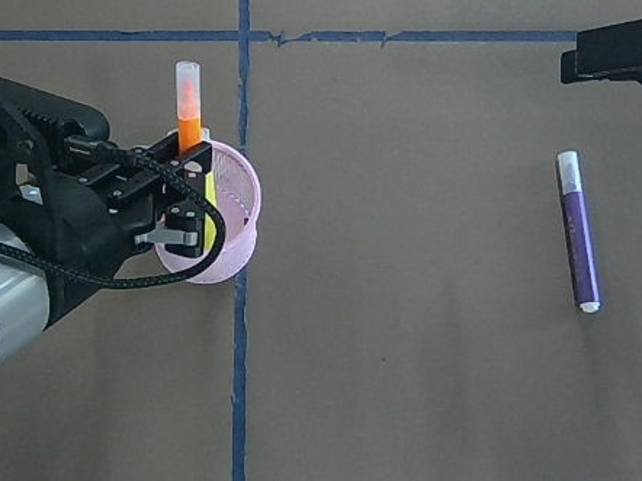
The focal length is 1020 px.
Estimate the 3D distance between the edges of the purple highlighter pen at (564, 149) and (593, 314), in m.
0.14
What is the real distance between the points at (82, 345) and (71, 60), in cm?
25.1
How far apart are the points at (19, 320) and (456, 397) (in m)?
0.41
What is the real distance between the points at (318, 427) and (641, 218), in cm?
32.1
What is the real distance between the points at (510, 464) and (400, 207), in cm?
21.9
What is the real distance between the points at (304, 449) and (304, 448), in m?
0.002
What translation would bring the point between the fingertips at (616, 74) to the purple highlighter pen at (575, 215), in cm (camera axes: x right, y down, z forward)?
1.2, 10.5, 13.1
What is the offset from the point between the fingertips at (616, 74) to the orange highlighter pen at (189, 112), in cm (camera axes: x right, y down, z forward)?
-29.3, 2.8, -3.5
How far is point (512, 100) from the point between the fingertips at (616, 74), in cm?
18.1
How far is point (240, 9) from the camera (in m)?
0.91
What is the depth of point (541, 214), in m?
0.84
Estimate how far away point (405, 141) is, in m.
0.86
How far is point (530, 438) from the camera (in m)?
0.78
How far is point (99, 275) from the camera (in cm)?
55.8
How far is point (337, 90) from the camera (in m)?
0.89
